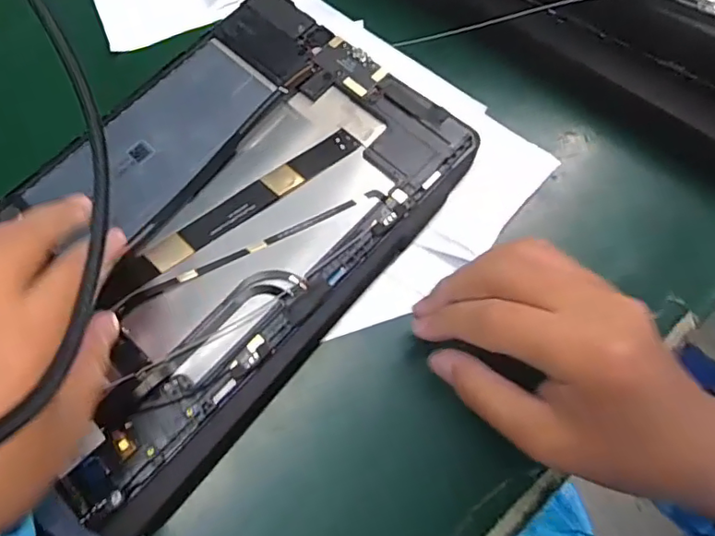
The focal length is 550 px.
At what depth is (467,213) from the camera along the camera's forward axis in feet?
0.926

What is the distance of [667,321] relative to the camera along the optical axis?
0.269 meters

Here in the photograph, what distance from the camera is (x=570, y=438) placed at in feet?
0.648

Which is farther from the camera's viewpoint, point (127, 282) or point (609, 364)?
point (127, 282)

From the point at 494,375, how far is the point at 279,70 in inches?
7.16

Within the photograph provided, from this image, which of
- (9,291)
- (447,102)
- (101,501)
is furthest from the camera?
(447,102)

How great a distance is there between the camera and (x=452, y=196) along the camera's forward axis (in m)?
0.287

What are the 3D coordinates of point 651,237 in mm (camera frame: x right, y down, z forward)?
(143, -15, 285)

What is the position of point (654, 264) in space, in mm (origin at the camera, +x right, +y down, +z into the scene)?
(143, -2, 282)

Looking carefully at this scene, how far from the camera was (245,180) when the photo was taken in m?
0.260

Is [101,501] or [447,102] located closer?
[101,501]

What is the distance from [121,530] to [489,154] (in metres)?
0.245

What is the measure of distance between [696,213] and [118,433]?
0.290m

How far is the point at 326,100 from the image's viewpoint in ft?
0.909

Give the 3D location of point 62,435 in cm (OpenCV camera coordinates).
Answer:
(-9.7, 5.5, 17.3)

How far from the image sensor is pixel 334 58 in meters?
0.281

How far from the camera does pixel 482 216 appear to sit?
11.07 inches

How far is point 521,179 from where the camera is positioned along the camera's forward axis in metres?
0.286

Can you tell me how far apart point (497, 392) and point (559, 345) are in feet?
0.114

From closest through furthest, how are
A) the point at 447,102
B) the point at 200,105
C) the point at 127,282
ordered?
the point at 127,282 < the point at 200,105 < the point at 447,102

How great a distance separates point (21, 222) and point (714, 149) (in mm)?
312

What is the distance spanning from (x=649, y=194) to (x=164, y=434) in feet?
0.846
